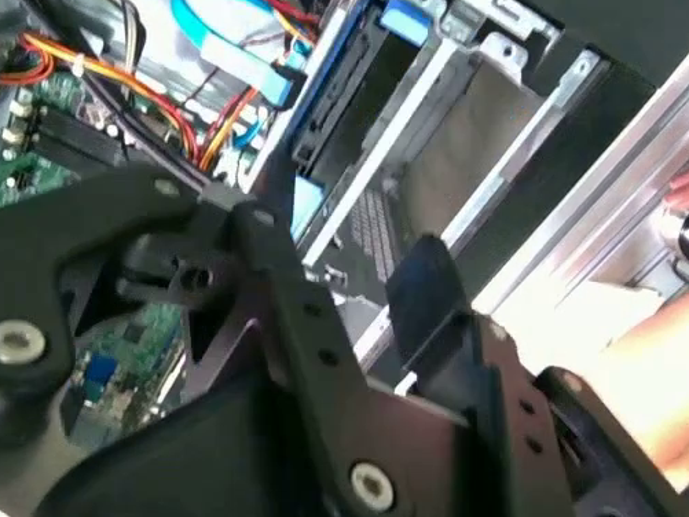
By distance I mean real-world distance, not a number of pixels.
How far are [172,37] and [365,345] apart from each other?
22.8 cm

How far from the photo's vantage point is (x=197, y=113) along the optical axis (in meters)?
0.35

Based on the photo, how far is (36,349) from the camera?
0.206 feet

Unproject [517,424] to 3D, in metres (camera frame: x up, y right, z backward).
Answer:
(-0.027, 0.028, -0.091)

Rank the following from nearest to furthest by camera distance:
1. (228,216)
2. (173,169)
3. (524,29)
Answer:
(228,216) → (524,29) → (173,169)

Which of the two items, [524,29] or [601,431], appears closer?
[601,431]

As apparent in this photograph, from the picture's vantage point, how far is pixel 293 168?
217mm

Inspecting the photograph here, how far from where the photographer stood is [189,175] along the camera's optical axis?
0.29 meters

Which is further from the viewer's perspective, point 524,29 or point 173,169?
point 173,169

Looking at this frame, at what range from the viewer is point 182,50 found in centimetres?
33.6

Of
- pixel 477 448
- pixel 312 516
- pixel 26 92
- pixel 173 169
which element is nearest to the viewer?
pixel 312 516

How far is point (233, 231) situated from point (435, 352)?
0.171ft

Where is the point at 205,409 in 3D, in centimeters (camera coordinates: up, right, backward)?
(-2.0, -1.9, -7.2)

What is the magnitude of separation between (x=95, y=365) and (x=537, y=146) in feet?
1.28

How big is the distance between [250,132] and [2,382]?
0.25 meters

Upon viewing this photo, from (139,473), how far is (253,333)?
3.5 centimetres

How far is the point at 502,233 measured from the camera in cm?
21.3

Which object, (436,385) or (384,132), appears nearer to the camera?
(436,385)

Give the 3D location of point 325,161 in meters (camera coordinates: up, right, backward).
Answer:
(0.039, -0.008, -0.217)

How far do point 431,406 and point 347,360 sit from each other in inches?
0.86

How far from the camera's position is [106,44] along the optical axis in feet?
1.07

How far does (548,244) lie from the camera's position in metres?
0.42

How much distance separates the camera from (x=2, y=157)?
354 mm
